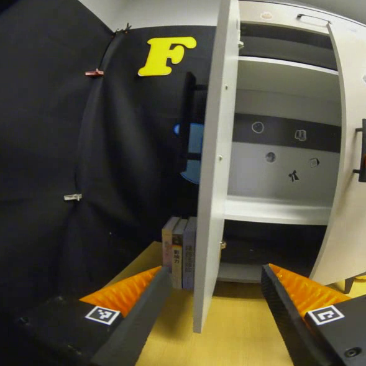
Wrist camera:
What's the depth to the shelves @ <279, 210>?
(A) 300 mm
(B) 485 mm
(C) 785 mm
B
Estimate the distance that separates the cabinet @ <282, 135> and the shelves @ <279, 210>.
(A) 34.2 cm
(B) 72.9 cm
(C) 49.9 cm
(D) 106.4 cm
A
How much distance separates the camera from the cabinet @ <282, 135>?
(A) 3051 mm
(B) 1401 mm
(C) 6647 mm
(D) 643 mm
D
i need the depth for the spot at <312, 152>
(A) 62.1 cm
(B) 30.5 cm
A
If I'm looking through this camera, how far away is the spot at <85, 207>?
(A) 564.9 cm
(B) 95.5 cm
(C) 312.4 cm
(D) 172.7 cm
B
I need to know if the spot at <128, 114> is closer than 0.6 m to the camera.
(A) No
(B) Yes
A
